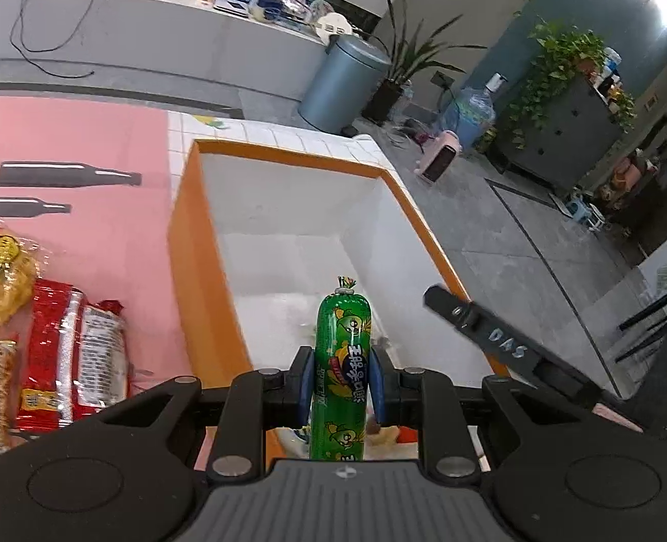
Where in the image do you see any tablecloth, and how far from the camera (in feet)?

261,133, 2ft

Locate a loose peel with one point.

I can't spot any loose peel.

